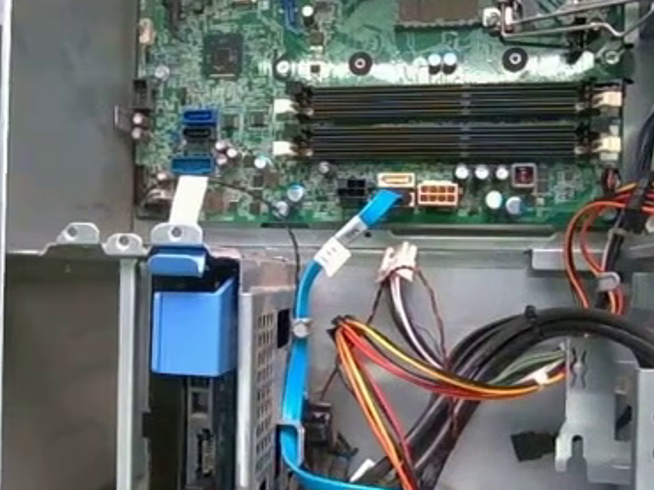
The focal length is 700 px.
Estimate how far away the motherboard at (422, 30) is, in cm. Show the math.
Real size ≈ 24.3 cm
Opposite edges: (138, 30), (630, 30)
Size in the image = 630 − 138 = 492 px
Distance = focal length × real size / size in the image = 700 × 24.3 / 492 = 34.6 cm
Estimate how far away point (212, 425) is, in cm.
22.4
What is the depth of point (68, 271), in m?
0.312
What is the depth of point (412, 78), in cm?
34.6
